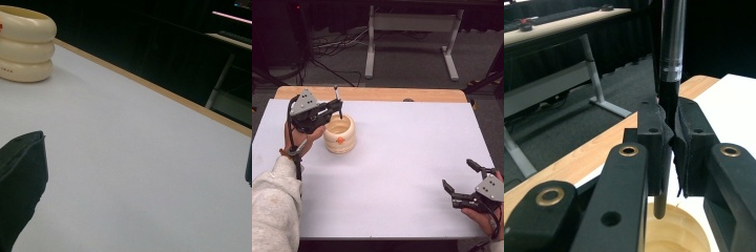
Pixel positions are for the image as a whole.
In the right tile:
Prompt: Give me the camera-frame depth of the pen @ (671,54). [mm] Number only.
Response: 93

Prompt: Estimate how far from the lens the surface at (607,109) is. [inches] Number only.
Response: 74.1

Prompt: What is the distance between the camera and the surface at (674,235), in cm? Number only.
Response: 20.6

